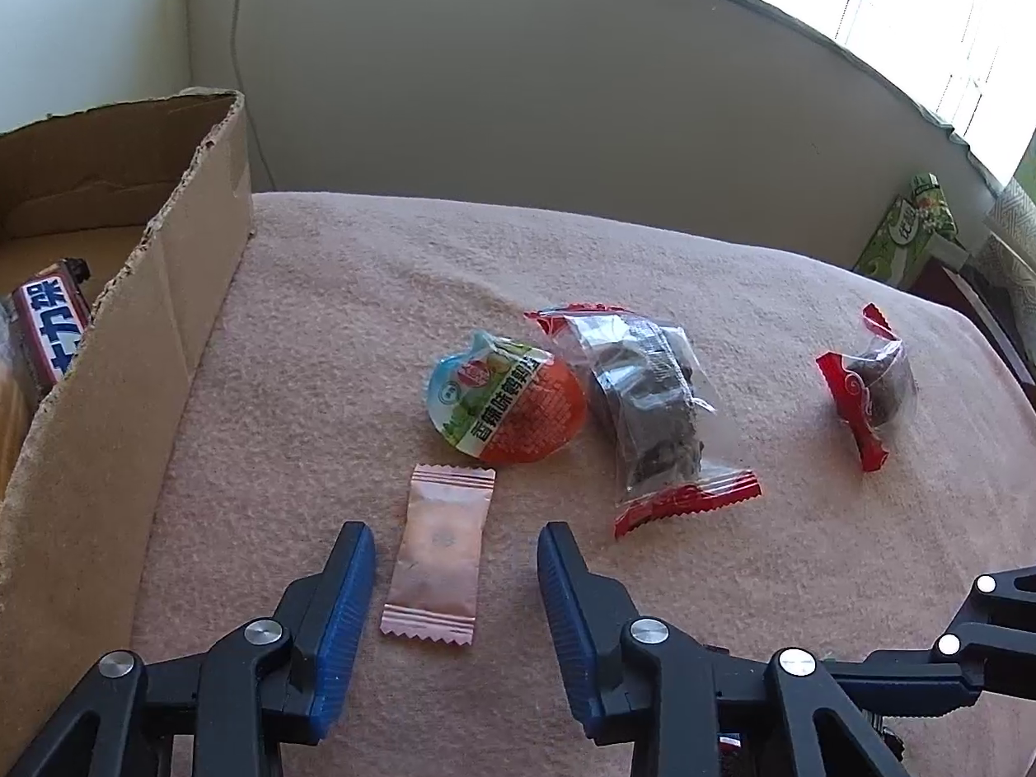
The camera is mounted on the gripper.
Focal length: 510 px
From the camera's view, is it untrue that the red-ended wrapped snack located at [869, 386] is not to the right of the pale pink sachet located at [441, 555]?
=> Yes.
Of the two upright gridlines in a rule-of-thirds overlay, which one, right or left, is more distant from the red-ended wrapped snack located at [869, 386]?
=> Left.
